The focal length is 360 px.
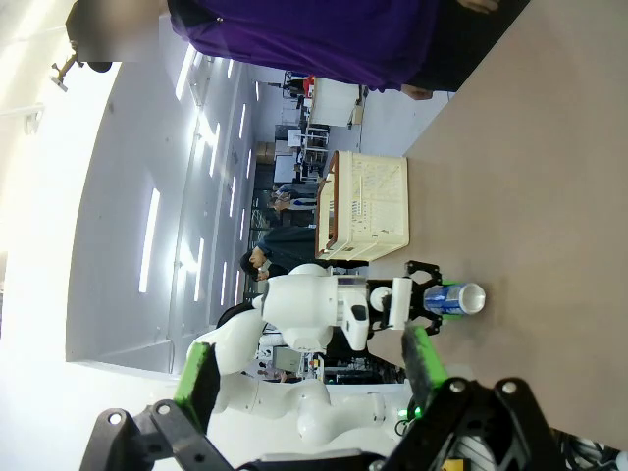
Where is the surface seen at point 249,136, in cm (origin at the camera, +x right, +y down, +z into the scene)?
(-95.6, -156.9, 502.8)

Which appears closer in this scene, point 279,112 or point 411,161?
point 411,161

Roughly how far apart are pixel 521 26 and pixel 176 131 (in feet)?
12.05

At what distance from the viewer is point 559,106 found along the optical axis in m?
0.36

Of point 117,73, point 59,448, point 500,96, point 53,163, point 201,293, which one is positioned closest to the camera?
point 500,96

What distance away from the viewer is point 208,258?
4.77 m

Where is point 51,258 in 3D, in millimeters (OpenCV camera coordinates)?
(-1659, 105, 1784)

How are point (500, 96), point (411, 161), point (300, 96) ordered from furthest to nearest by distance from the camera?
1. point (300, 96)
2. point (411, 161)
3. point (500, 96)

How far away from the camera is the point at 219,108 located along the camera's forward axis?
4603mm

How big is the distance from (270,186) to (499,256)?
16.305ft

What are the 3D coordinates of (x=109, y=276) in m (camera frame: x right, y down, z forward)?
(-1.540, 0.258, 2.332)

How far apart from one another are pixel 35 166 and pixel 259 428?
7.240ft

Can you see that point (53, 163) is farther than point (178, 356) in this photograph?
No

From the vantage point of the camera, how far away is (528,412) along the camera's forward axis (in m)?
0.09

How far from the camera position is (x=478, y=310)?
53.5 centimetres

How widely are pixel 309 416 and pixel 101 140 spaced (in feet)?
7.26

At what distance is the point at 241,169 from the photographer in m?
5.08

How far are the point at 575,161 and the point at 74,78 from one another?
113.83 inches

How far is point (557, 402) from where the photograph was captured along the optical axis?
33.5cm

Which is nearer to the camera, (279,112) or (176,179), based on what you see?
(176,179)

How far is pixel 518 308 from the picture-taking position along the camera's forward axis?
452mm

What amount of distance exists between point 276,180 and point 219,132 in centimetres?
107.6

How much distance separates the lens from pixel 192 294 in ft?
14.29
